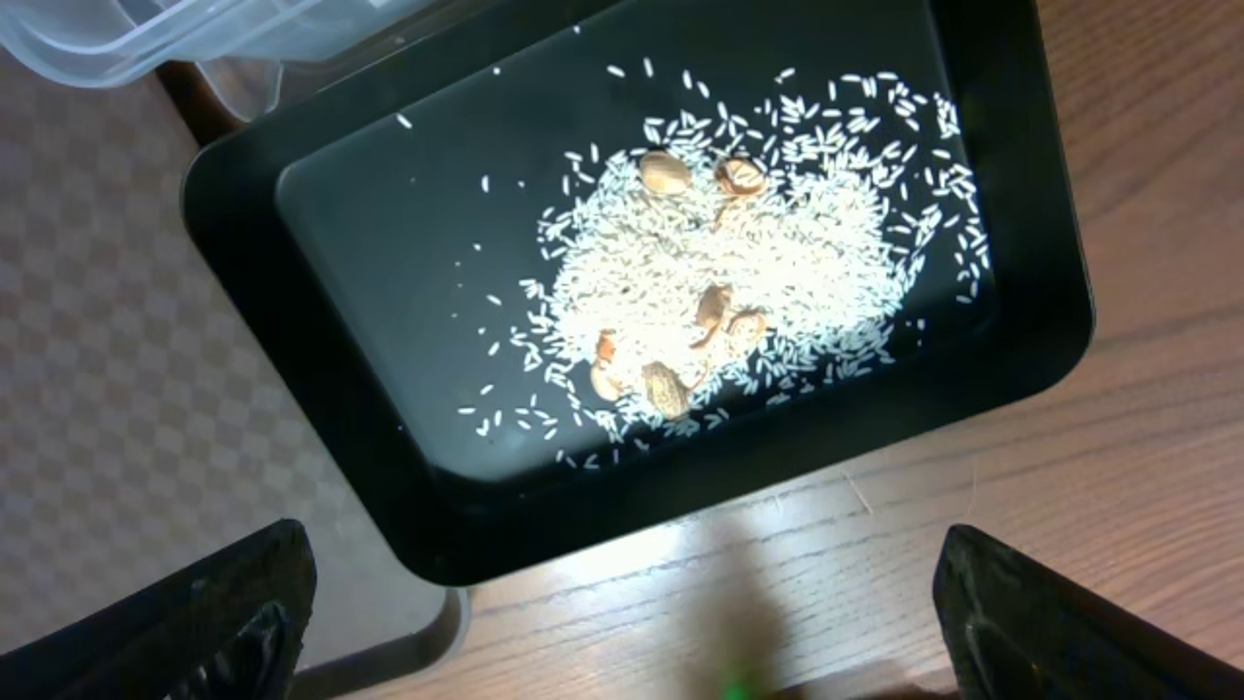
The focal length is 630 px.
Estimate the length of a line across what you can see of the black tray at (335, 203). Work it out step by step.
True size ≈ 26.8 cm
Opposite edges: (275, 365), (1051, 106)
Apparent size = sqrt((1051 - 275)^2 + (365 - 106)^2) = 818 px
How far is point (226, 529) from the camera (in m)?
0.296
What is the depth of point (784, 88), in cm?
22.4
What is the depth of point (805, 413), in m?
0.261
